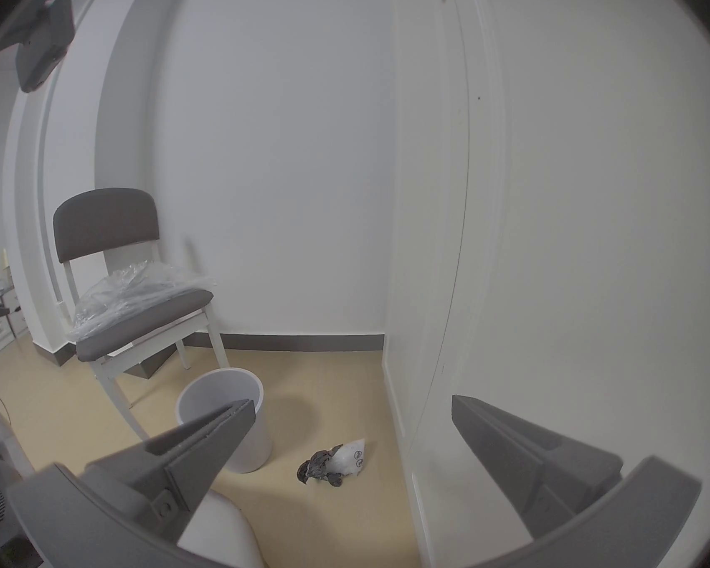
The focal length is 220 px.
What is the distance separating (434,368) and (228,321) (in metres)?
0.95

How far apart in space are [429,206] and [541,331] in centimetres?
27.3

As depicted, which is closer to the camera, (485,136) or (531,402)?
(531,402)

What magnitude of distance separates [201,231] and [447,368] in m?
0.99

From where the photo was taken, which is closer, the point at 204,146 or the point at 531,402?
the point at 531,402

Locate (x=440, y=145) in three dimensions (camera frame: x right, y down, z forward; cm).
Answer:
(12.9, -20.8, 28.1)

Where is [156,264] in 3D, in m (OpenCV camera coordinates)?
(-0.651, -0.072, 0.546)

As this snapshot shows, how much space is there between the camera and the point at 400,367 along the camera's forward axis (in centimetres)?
52.6

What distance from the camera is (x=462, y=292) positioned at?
0.25 meters

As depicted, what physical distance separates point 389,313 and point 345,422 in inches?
15.61

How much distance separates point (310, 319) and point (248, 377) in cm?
44.5

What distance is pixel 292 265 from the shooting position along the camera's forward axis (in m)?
0.86

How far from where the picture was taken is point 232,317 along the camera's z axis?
3.030 feet

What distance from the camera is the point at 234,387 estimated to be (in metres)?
0.53

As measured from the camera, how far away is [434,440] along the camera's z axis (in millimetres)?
292

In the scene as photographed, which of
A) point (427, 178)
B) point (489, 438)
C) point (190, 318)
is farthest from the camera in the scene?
point (190, 318)

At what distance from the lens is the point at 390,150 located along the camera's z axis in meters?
0.72

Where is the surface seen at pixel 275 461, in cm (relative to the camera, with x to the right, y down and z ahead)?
(-22.9, 51.2, 48.4)

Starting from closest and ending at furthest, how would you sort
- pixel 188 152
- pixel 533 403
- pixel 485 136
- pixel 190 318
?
pixel 533 403
pixel 485 136
pixel 190 318
pixel 188 152

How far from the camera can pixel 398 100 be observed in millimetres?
470

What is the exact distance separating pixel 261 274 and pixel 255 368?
41.8 cm

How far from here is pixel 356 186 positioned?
0.77 metres

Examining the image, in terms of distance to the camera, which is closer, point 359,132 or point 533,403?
point 533,403
